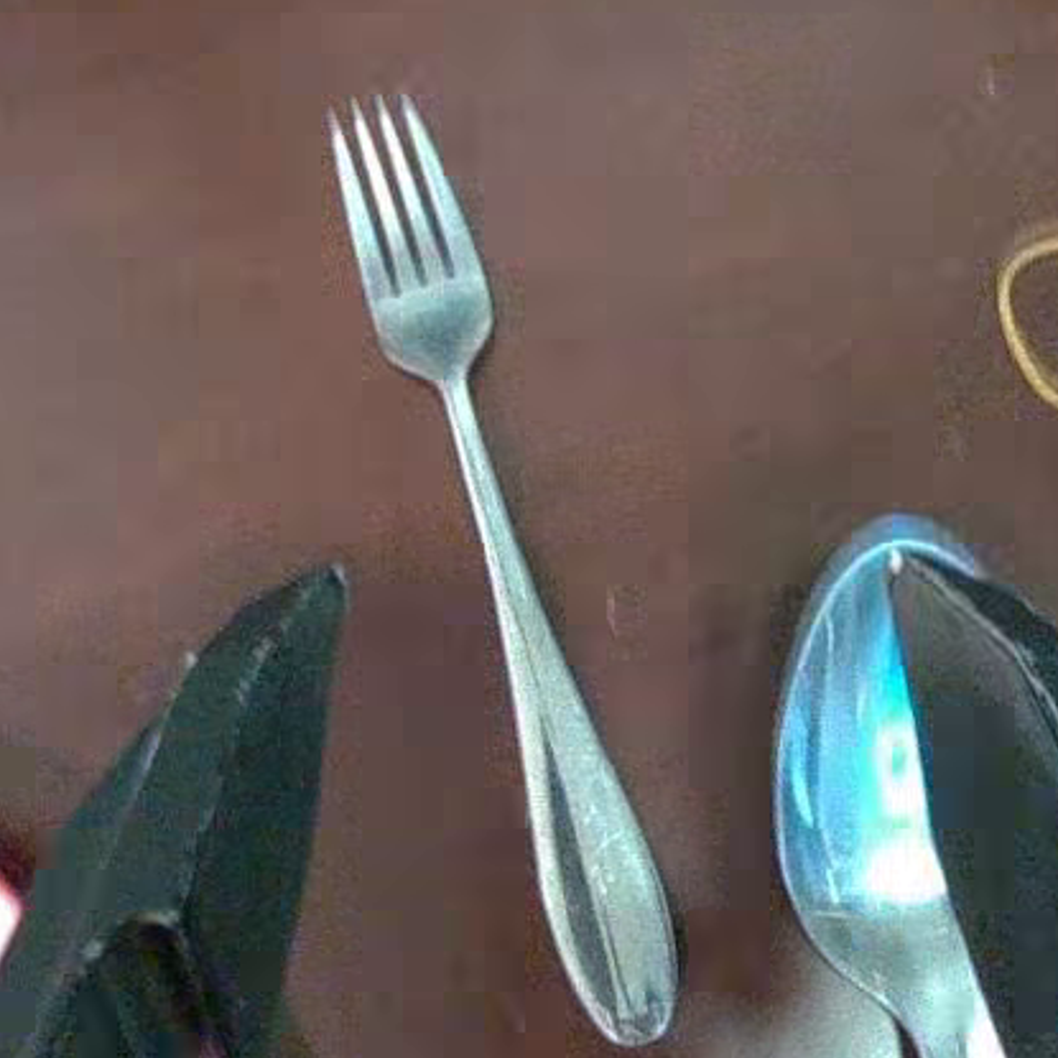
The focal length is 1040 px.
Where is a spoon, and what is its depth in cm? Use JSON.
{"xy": [862, 870], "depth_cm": 15.1}
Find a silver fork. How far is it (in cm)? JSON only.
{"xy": [427, 281], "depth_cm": 20.0}
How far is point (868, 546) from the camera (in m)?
0.172
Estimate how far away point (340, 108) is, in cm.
22.3
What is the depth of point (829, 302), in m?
0.192
